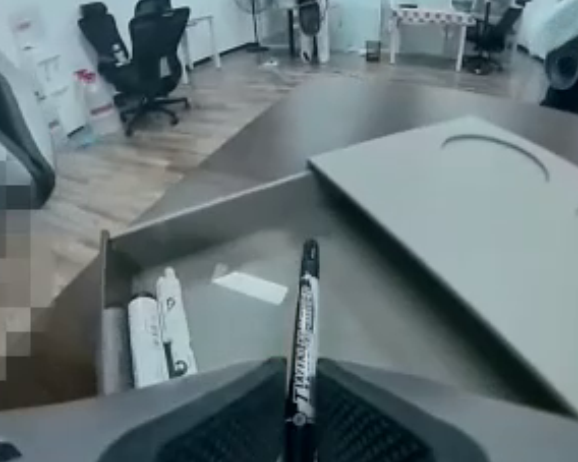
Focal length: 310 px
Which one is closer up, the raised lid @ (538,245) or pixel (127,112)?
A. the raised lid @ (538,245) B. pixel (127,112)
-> A. the raised lid @ (538,245)
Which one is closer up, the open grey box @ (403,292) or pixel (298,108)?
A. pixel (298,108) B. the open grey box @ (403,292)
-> B. the open grey box @ (403,292)
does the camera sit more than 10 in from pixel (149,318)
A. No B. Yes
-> A. No
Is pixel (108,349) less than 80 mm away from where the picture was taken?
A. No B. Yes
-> A. No
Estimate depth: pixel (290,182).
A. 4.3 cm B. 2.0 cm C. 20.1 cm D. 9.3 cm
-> C. 20.1 cm
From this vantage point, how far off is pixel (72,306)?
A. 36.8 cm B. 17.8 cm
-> B. 17.8 cm
